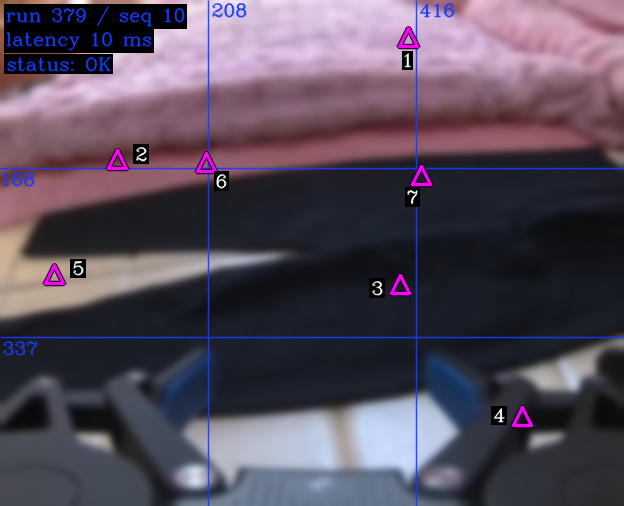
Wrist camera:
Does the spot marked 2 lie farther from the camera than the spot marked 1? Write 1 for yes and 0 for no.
0
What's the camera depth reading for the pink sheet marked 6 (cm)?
58.9 cm
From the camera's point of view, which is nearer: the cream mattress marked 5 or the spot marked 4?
the spot marked 4
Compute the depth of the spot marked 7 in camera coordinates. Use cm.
54.3 cm
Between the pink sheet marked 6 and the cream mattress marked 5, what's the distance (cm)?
26.8 cm
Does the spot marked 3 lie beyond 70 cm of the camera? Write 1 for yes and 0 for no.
0
